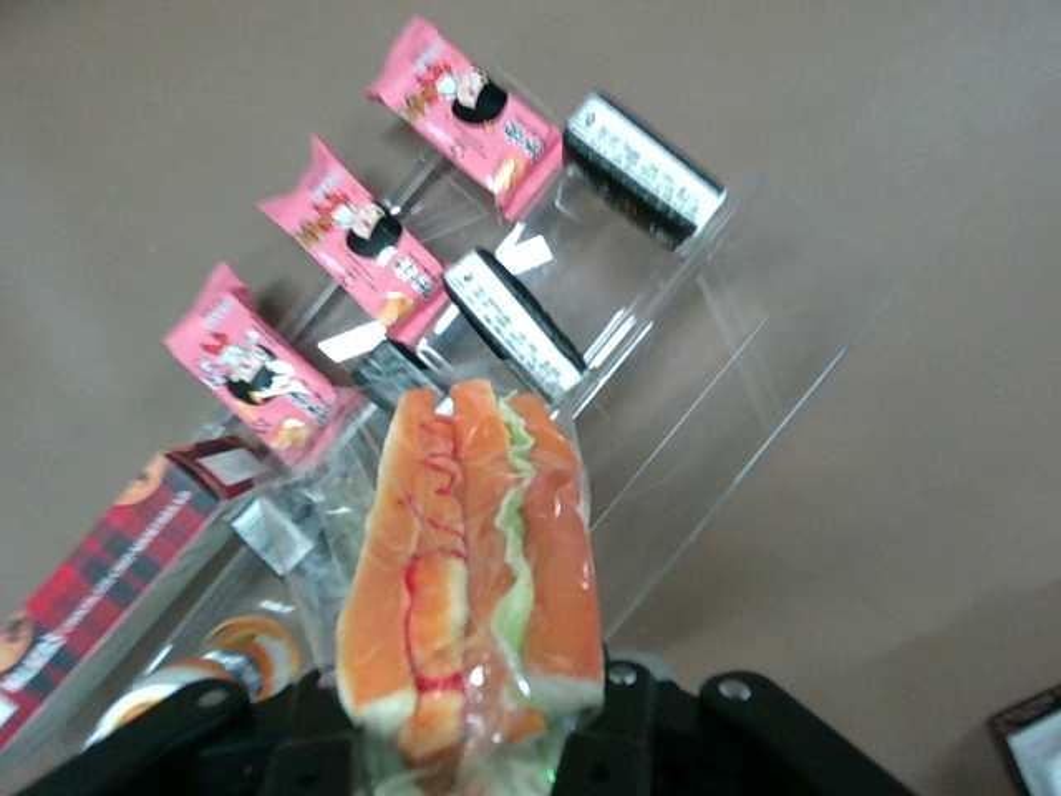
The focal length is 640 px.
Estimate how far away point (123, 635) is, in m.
0.333
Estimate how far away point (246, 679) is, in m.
0.282
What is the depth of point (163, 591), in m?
0.335
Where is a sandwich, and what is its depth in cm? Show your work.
Position in the image: (465, 556)
Endpoints: (352, 587), (595, 587)
Span in the image = 595 - 352 = 243 px
Physical span: about 4.5 cm
Distance = focal length * physical span / span in the image = 640 * 4.5 / 243 = 11.9 cm
